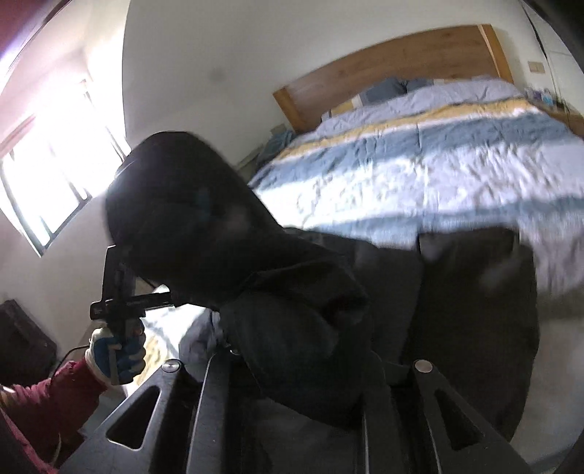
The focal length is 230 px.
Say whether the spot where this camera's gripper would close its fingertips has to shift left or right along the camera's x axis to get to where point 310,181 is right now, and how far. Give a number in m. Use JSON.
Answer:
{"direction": "right", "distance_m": 0.052}

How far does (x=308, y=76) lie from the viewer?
1348mm

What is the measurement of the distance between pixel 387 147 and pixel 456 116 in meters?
0.422

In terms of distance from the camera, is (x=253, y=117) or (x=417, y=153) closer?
(x=417, y=153)

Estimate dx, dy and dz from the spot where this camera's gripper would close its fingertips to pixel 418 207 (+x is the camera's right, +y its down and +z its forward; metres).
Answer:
(0.254, -0.122, 0.290)

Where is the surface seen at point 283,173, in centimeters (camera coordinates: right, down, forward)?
(-7.3, -39.3, 113.2)

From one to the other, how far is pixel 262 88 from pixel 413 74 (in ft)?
4.082

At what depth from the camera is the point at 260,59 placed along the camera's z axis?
138.1 cm

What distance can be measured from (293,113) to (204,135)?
2.465 feet

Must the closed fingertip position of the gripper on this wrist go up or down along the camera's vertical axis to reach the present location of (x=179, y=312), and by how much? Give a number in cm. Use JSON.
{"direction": "down", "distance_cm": 15.4}

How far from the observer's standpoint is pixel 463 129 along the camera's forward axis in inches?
22.34

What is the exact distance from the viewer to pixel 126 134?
1.066 meters

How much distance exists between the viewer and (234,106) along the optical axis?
5.725 ft

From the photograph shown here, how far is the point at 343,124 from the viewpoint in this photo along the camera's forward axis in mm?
1225

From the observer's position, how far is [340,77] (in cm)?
126.2

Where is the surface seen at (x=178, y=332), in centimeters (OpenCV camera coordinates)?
(-31.5, 22.4, 50.8)

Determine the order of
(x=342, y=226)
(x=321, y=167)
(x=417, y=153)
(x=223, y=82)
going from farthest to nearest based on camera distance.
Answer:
1. (x=223, y=82)
2. (x=321, y=167)
3. (x=417, y=153)
4. (x=342, y=226)

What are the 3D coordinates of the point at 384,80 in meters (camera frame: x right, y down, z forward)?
(0.591, -1.134, 1.126)

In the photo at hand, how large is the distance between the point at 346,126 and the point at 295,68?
0.764 meters

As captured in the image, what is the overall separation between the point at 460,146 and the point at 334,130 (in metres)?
0.902

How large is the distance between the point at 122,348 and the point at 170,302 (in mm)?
113

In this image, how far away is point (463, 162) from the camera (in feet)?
1.450

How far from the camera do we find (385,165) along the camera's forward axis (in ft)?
2.074

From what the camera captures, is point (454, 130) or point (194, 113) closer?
point (454, 130)

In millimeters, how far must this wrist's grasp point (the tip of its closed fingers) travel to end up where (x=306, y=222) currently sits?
498

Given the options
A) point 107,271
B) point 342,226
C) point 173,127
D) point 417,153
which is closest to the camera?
point 107,271

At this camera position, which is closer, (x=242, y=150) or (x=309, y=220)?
(x=309, y=220)
